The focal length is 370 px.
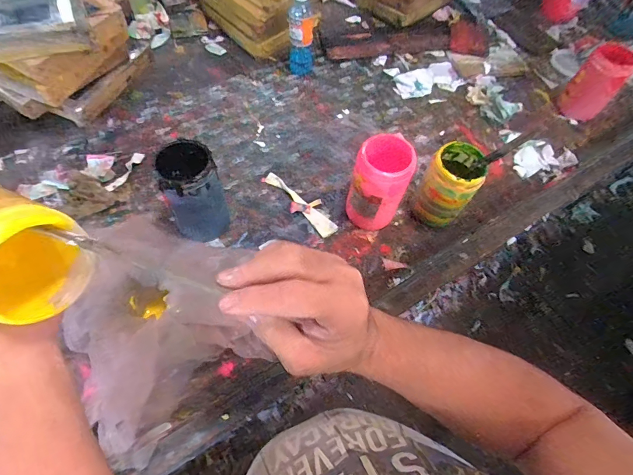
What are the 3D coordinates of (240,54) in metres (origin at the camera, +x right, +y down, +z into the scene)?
(-0.203, -0.487, 0.974)

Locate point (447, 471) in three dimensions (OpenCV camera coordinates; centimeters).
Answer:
(12.0, 21.4, 33.6)

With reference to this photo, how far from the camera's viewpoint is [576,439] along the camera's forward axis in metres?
0.314

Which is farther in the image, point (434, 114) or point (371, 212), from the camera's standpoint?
point (434, 114)

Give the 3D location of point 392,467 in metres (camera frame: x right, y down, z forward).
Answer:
(0.074, 0.223, 0.355)

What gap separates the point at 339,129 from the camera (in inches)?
33.67

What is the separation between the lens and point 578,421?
33.1 centimetres

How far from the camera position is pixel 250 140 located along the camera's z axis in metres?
0.819

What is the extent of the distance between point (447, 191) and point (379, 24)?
2.354ft

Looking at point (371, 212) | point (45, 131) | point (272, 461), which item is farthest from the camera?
point (45, 131)

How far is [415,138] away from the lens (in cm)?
85.0

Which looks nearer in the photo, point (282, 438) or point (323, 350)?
point (323, 350)

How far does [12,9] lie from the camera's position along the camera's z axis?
0.746m

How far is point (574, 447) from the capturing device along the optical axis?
1.020 ft

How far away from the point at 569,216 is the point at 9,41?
2.329 m

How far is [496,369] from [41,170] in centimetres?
88.3

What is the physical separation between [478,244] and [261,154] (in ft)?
1.591

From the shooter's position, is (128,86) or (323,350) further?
(128,86)

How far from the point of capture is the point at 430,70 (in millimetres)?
969

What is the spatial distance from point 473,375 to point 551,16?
1243mm

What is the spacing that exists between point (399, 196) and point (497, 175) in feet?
1.053

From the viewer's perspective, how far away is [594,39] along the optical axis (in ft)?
3.430

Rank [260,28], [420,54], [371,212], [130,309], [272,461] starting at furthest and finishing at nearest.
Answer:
[420,54]
[260,28]
[371,212]
[130,309]
[272,461]
